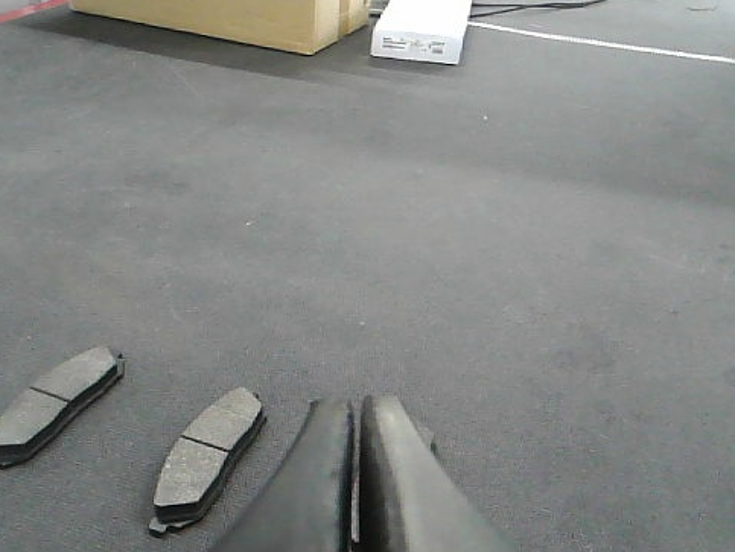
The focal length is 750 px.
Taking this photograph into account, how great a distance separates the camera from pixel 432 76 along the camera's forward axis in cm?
112.4

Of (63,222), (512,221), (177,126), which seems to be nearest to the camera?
(63,222)

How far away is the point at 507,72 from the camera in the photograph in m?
1.169

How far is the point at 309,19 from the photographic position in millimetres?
1136

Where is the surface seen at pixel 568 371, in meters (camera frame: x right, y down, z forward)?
(0.144, 0.069, 0.545)

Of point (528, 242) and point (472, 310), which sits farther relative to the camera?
point (528, 242)

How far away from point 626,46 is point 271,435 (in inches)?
45.35

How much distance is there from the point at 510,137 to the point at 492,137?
24 millimetres

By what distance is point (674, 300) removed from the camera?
638 mm

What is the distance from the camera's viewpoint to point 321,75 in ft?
3.584

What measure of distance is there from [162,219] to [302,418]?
0.291 m

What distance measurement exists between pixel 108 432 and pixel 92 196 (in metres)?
0.326

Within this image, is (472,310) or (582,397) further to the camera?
(472,310)

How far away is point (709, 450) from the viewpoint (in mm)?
488

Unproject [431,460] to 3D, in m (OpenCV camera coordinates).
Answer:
(0.009, 0.026, 0.105)

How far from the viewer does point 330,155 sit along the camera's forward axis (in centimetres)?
84.4

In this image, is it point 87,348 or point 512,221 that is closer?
point 87,348

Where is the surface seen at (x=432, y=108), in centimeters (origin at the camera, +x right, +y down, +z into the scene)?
(8.7, -22.4, 100.2)

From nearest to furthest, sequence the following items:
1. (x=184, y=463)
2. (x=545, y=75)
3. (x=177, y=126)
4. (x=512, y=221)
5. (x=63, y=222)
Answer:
(x=184, y=463) → (x=63, y=222) → (x=512, y=221) → (x=177, y=126) → (x=545, y=75)

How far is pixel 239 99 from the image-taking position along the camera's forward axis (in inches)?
38.63

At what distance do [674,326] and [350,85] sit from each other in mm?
614

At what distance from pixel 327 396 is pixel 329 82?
2.170 ft

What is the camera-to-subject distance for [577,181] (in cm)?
83.4
